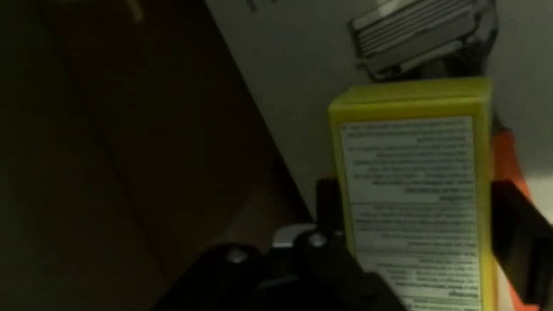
Okay, how far behind the surface at (x=358, y=117) does the surface at (x=282, y=109) sit?
44 mm.
Okay, how far behind the surface at (x=260, y=11) does the surface at (x=167, y=230) sit?
69 mm.
Okay, how far behind the surface at (x=482, y=54) does the surface at (x=156, y=163) sit?
82 mm.
Length of the straight line joining the surface at (x=156, y=163) and the surface at (x=260, y=11)?
95 mm.
